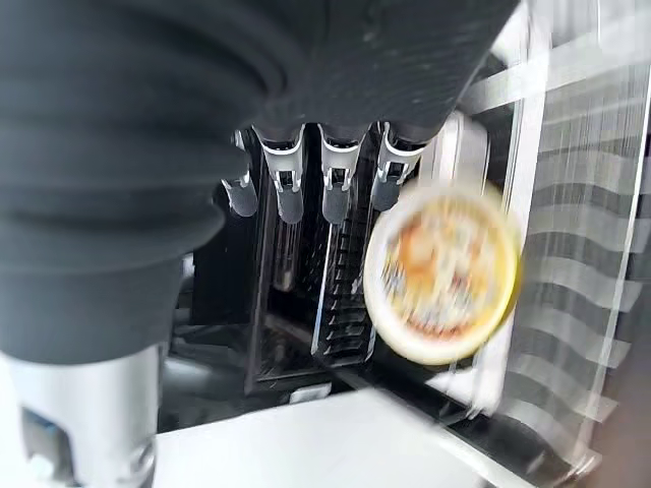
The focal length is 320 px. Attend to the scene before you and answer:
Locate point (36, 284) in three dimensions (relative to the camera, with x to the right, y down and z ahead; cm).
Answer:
(-4.5, 0.4, 5.2)

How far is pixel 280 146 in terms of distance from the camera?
0.11m

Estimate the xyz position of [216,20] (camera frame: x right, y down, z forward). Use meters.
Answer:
(-0.013, -0.033, 0.045)

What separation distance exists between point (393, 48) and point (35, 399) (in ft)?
0.32

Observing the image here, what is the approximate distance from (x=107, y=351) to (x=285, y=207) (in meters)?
0.12

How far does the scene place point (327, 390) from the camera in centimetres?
48.7

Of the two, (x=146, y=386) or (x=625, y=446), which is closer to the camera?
(x=146, y=386)

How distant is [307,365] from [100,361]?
418 millimetres

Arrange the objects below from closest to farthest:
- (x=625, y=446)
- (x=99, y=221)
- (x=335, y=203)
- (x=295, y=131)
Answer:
(x=99, y=221), (x=295, y=131), (x=335, y=203), (x=625, y=446)

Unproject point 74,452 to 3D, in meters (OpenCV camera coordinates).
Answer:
(-0.052, 0.042, 0.071)

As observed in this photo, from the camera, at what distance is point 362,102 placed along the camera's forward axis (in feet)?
0.25

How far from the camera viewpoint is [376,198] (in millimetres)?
162

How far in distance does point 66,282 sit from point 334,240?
1.319ft

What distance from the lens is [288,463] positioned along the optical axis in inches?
18.24

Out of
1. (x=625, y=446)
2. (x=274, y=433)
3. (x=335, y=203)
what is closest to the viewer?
(x=335, y=203)

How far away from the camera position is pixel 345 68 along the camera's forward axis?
0.07 m

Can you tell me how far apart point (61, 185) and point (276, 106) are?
0.05 metres

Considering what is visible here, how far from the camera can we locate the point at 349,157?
0.439 ft

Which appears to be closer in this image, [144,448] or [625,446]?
[144,448]

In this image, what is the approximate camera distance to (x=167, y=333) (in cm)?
7.6

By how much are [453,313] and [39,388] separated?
0.26 m

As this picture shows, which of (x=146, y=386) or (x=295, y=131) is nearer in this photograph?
(x=146, y=386)

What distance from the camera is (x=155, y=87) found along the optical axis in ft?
0.15
